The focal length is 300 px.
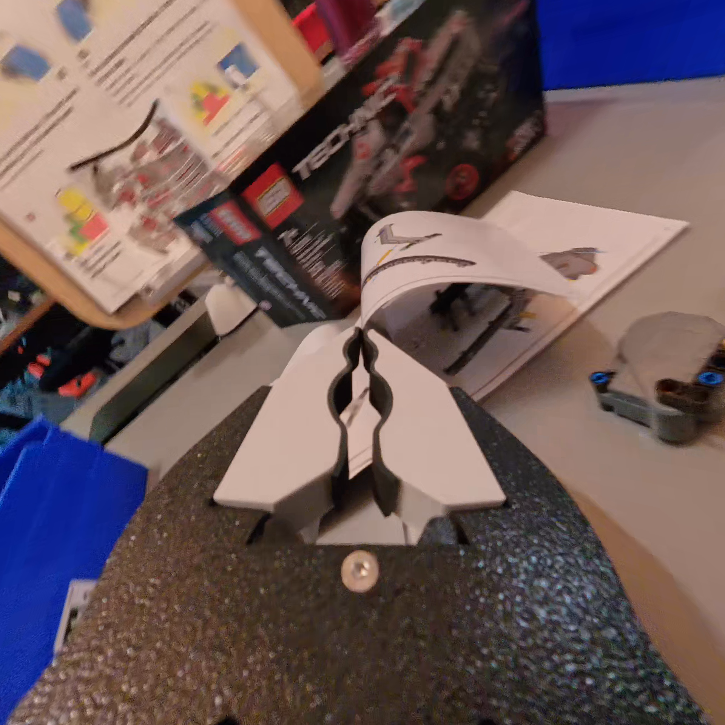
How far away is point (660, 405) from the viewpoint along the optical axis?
11.9 centimetres

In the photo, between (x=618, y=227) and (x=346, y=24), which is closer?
(x=618, y=227)

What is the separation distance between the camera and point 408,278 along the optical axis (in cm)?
13.8

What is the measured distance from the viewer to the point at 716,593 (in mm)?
106

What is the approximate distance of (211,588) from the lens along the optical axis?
4.8cm

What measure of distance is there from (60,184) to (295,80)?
0.235 metres

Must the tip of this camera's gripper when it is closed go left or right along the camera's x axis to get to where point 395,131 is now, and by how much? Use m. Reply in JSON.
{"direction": "right", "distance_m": 0.024}

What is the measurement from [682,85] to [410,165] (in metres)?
0.218

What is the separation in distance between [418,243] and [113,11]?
345 mm

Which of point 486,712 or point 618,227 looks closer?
point 486,712

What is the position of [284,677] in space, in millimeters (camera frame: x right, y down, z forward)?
(-10, 41, 40)

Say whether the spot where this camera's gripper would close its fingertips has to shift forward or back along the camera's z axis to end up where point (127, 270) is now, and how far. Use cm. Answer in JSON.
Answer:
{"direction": "forward", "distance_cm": 14.2}

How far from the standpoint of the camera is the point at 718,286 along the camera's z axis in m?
0.154

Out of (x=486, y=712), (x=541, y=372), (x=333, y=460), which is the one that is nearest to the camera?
(x=486, y=712)

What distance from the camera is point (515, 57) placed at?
0.769 ft

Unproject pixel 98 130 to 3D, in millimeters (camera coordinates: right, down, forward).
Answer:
(-235, -207, 270)

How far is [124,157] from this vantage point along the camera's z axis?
278 mm

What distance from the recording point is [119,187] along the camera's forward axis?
281mm

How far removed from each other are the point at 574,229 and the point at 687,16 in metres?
0.164

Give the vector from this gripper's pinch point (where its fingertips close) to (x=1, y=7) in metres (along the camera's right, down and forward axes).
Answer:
(-0.289, -0.270, 0.091)

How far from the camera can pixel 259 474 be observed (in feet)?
0.229

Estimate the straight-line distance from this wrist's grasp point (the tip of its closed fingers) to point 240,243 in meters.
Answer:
0.153

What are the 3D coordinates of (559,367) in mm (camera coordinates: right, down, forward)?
(111, 3, 172)

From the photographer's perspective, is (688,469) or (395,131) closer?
(688,469)

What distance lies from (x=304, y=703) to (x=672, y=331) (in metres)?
0.179

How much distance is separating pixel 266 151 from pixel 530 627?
246 millimetres

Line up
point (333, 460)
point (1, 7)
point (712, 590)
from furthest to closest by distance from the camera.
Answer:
point (1, 7) > point (712, 590) > point (333, 460)
